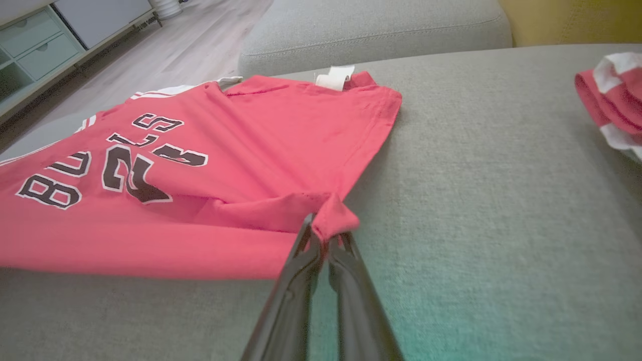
more remote of the garment at pixel (x=226, y=166) and the spot at (x=87, y=97): the spot at (x=87, y=97)
more remote of the spot at (x=300, y=82) and the spot at (x=567, y=128): the spot at (x=300, y=82)
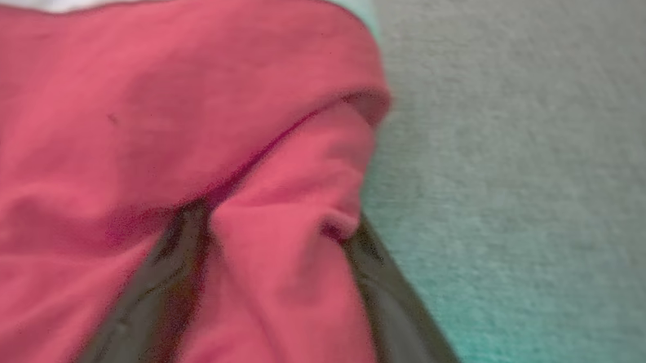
more remote of the spot at (x=451, y=130) and the spot at (x=294, y=181): the spot at (x=451, y=130)
more remote of the spot at (x=532, y=0) and the spot at (x=412, y=268): the spot at (x=532, y=0)
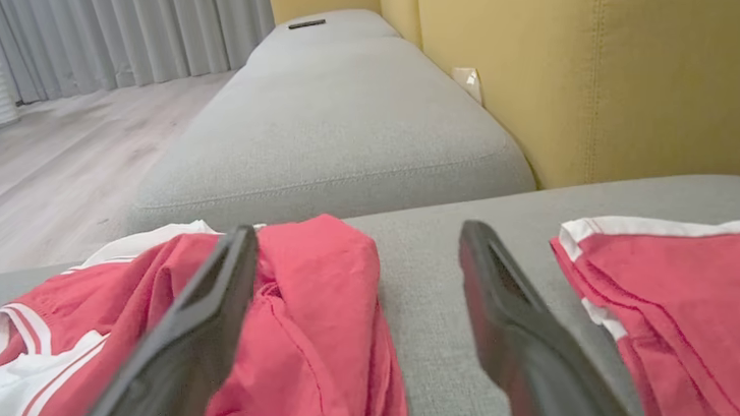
more remote of the garment at pixel (x=331, y=320) and the spot at (x=33, y=30): the spot at (x=33, y=30)
more remote of the spot at (x=344, y=367) and the spot at (x=173, y=78): the spot at (x=173, y=78)
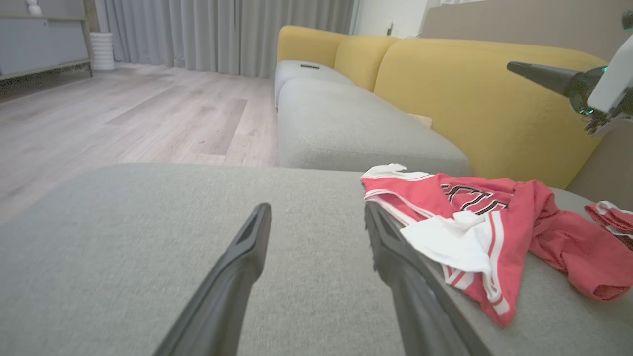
more remote of the jersey at pixel (x=494, y=217) and the spot at (x=499, y=145): the spot at (x=499, y=145)
more remote of the spot at (x=139, y=41) and the spot at (x=458, y=260): the spot at (x=139, y=41)
